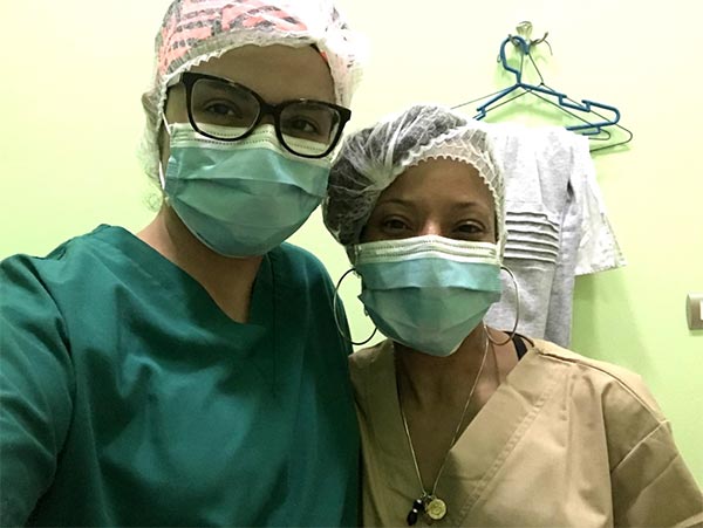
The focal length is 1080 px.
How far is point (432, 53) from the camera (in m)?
1.56
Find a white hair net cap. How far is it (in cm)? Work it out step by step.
Location: (402, 153)
Endpoints: (327, 191), (489, 135)
Size in the image = sqrt((489 - 327)^2 + (191 - 135)^2) = 171 px
Physical size: about 18.1 cm
Distance = focal length * physical size / size in the image = 1080 * 18.1 / 171 = 114.3 cm
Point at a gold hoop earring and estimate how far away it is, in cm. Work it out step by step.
Location: (335, 314)
Endpoints: (338, 281), (357, 345)
Size in the image = sqrt((357 - 338)^2 + (345 - 281)^2) = 67 px
Physical size: about 7.2 cm
Distance = focal length * physical size / size in the image = 1080 * 7.2 / 67 = 116.1 cm
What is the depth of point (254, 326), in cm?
104.2
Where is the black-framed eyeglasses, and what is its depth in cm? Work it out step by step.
Location: (248, 111)
Endpoints: (185, 97), (340, 135)
Size in the image = sqrt((340 - 185)^2 + (135 - 97)^2) = 160 px
Physical size: about 14.7 cm
Distance = focal length * physical size / size in the image = 1080 * 14.7 / 160 = 99.2 cm
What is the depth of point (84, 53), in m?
1.50
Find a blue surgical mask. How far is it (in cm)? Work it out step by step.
Location: (241, 189)
Endpoints: (165, 177), (320, 201)
Size in the image = sqrt((320 - 165)^2 + (201 - 177)^2) = 157 px
Physical size: about 14.5 cm
Distance = focal length * physical size / size in the image = 1080 * 14.5 / 157 = 99.7 cm
